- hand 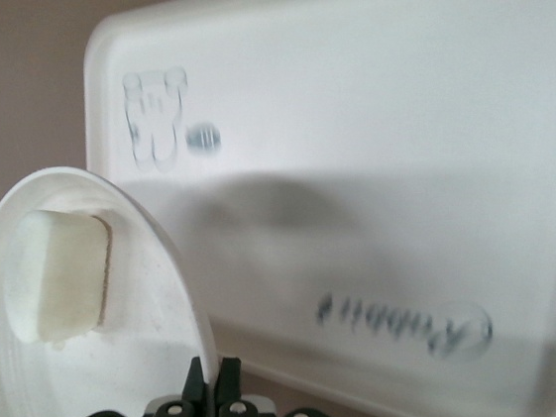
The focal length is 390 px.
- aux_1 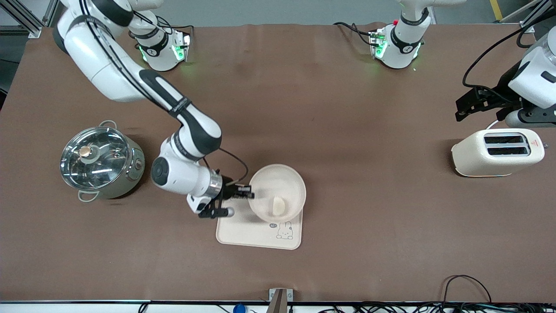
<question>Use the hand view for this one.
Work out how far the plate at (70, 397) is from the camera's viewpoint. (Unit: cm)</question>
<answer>21.9 cm</answer>
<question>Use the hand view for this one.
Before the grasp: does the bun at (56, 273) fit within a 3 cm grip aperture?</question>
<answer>no</answer>
